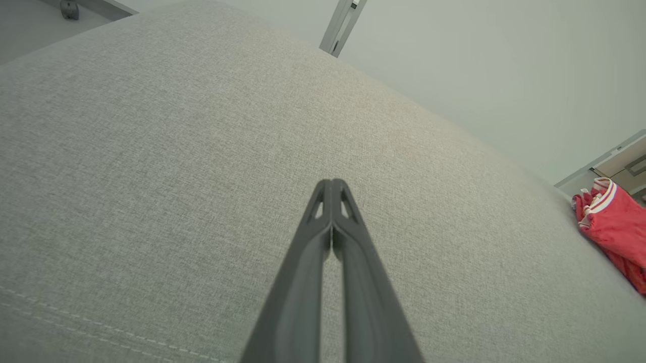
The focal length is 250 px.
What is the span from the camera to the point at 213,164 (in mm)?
190

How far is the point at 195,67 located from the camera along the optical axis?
24.7 cm

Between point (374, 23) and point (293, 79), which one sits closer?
point (293, 79)

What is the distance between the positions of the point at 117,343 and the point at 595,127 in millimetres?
1126

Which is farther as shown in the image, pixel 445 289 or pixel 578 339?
pixel 578 339

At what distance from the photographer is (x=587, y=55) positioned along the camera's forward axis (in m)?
0.60

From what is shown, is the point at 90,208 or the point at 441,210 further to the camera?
the point at 441,210

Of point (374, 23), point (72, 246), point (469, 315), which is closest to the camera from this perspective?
point (72, 246)

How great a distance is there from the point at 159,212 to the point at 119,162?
47mm

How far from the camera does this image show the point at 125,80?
0.21 meters

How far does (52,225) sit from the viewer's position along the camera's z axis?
13.4cm

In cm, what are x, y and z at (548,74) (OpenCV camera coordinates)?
(61.8, -27.5, 64.4)

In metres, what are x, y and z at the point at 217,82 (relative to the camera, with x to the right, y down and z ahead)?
(-0.105, -0.092, 0.244)

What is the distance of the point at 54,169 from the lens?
0.485 ft

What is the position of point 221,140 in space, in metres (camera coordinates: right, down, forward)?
(-0.084, -0.028, 0.204)

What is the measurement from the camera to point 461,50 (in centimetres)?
65.0

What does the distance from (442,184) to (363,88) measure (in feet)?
0.61

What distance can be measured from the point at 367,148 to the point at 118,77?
0.24 m

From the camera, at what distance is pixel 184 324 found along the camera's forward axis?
141 mm

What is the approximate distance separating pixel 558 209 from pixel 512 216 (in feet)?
0.65

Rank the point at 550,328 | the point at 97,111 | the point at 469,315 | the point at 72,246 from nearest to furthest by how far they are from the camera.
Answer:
the point at 72,246 < the point at 97,111 < the point at 469,315 < the point at 550,328

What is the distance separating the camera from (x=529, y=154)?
31.63 inches

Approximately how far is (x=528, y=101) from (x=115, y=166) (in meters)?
0.94
